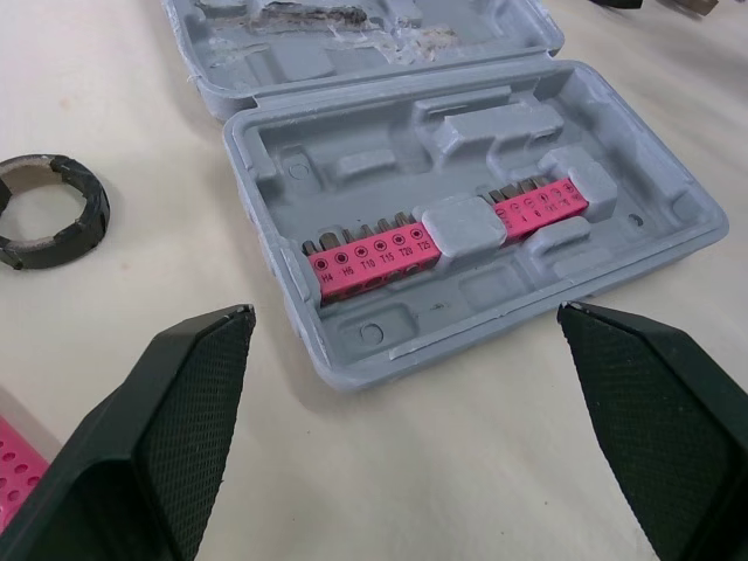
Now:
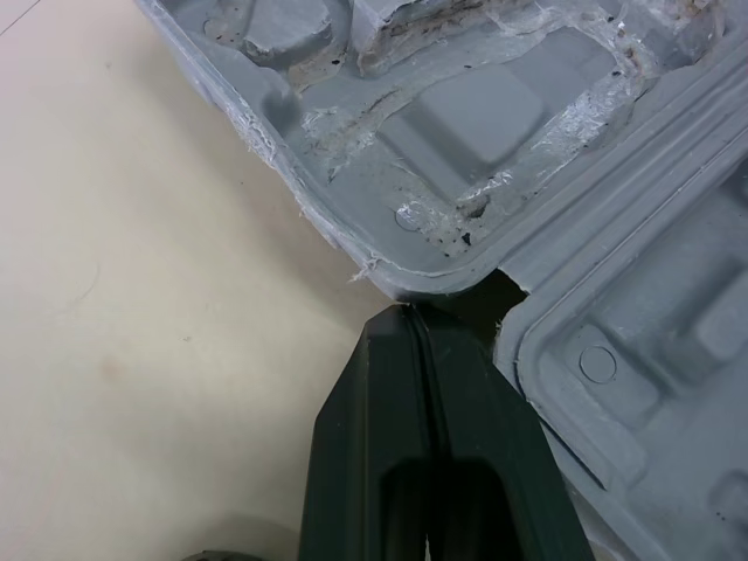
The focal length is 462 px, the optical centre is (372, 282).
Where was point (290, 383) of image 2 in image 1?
[163, 137]
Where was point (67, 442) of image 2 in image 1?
[37, 122]
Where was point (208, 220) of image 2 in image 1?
[160, 62]
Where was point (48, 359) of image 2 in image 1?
[45, 87]
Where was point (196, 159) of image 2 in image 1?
[169, 36]
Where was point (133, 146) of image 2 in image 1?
[139, 20]
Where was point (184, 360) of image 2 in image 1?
[115, 111]
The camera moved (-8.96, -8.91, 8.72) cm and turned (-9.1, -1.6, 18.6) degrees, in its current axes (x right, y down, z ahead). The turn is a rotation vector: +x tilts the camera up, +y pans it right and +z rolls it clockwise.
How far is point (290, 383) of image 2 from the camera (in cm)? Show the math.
In image 1: (163, 137)
Lens distortion: small
Without the rotation = (163, 137) rotated by (9.1, 1.6, -18.6) degrees = (119, 133)
Shift in y = 133 - 383 = -250 px
Pixels from centre = 133 - 282 = -149 px
Depth = (focal length * move down - pixels from centre * move ahead) / shift = (462 * (-8.91) - (-149) * 8.72) / (-250) = (-4116.42 - (-1299.28)) / (-250) = -2817.14 / (-250) = 11.3 cm
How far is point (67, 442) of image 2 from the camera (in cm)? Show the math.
In image 1: (37, 122)
Lens distortion: small
Without the rotation = (37, 122) rotated by (9.1, 1.6, -18.6) degrees = (-6, 161)
Shift in y = 161 - 442 = -281 px
Pixels from centre = 161 - 282 = -121 px
Depth = (focal length * move down - pixels from centre * move ahead) / shift = (462 * (-8.91) - (-121) * 8.72) / (-281) = (-4116.42 - (-1055.12)) / (-281) = -3061.3 / (-281) = 10.9 cm
